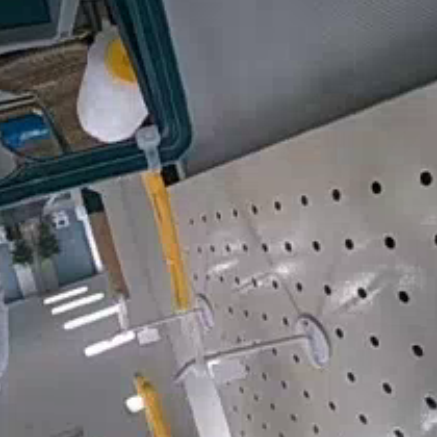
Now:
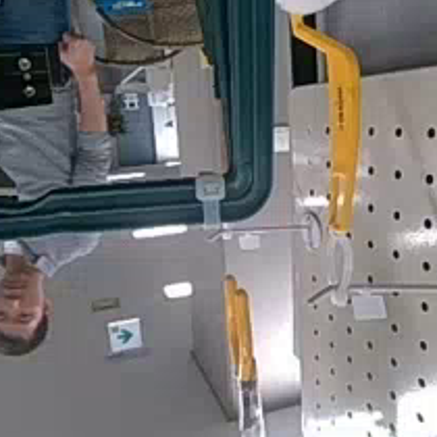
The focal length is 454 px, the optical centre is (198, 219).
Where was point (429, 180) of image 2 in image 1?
[266, 247]
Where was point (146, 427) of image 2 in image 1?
out of view
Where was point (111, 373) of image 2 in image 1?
out of view
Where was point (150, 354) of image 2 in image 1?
out of view
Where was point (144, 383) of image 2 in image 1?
out of view
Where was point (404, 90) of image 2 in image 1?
[229, 179]
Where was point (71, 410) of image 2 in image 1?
out of view
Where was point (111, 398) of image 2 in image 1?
out of view
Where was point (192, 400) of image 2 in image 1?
out of view
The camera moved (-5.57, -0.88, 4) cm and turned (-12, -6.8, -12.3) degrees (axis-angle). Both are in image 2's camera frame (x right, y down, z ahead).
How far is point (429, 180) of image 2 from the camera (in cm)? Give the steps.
Same point in image 1: (266, 247)
Lens distortion: small
With the camera's turn undone = (266, 247) rotated by (12, 6.8, 12.3) degrees = (325, 172)
Parallax in x = 325 - 429 = -104 px
Pixels from centre = 325 - 198 = 127 px
Depth = (focal length × move right - pixels from centre × move ahead) / parallax = (454 × (-5.57) - 127 × 4) / (-104) = (-2528.78 - 508) / (-104) = -3036.78 / (-104) = 29.2 cm
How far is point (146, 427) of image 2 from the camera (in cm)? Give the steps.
Same point in image 1: out of view, so can't triangulate
Depth by eye ≈ 295.9 cm
